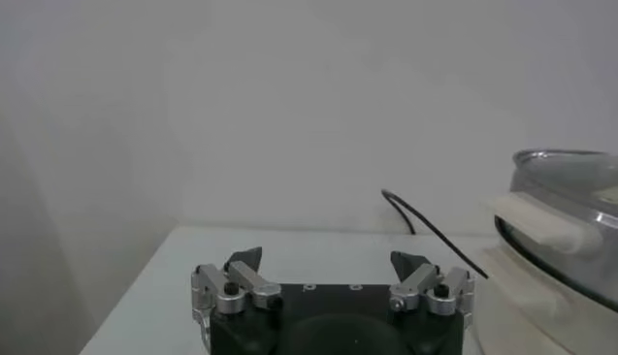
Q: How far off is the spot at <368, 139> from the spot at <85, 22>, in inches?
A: approx. 18.0 inches
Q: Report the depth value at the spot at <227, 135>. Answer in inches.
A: approx. 20.6 inches
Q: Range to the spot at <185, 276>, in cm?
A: approx. 44.0 centimetres
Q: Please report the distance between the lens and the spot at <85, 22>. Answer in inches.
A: approx. 18.1 inches
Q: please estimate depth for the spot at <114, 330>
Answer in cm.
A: approx. 34.9 centimetres
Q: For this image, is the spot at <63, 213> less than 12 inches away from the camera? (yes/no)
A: no
